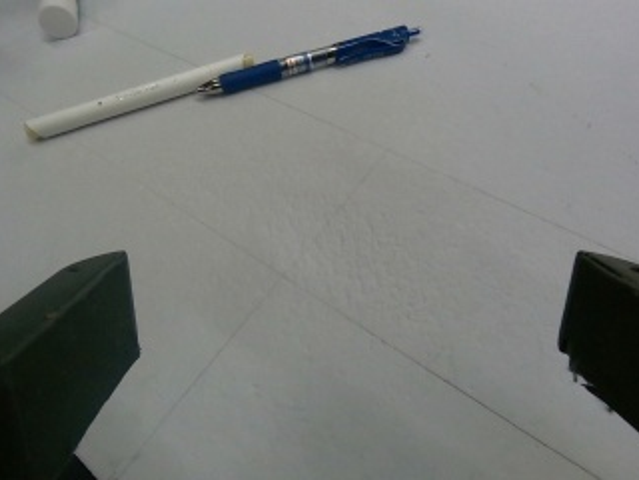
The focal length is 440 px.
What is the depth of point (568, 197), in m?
0.207
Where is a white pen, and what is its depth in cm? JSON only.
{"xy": [132, 95], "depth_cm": 27.4}
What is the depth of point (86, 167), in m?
0.254
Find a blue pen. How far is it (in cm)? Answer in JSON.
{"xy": [314, 61], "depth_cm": 27.2}
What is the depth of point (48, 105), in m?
0.288
